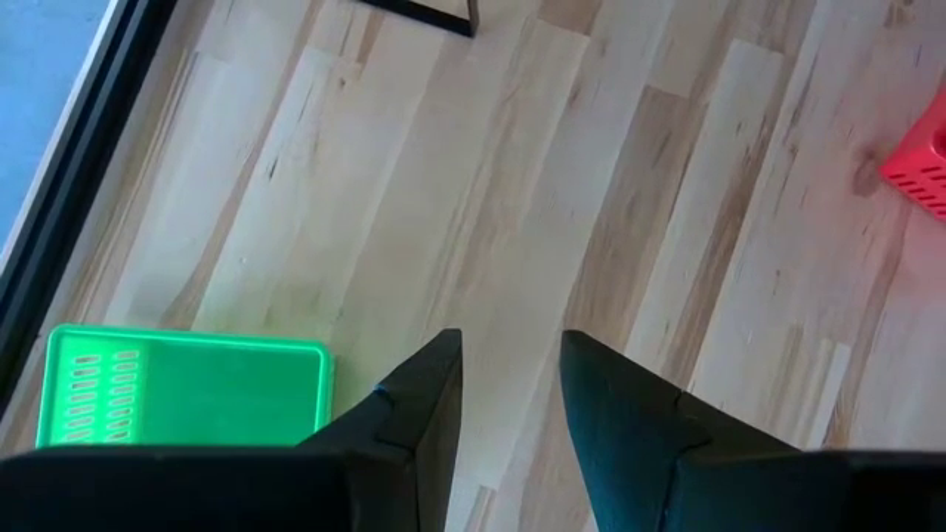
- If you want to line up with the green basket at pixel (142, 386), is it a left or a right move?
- Left
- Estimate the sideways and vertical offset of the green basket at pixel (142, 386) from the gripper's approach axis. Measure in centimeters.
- Left by 22.6cm, down by 11.9cm
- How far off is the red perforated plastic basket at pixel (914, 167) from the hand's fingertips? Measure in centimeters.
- 29.4cm
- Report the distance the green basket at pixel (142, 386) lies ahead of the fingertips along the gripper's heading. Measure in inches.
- 6.5in
